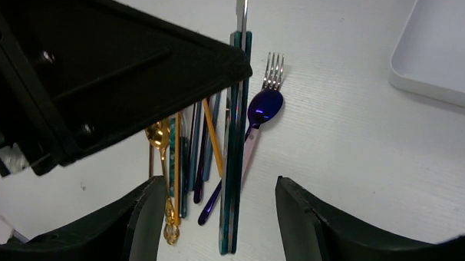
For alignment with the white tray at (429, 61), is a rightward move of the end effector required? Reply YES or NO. YES
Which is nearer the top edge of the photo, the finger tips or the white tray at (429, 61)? the white tray at (429, 61)
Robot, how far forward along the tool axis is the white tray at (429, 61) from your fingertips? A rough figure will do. around 0.20 m
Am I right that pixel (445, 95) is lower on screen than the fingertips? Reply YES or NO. NO
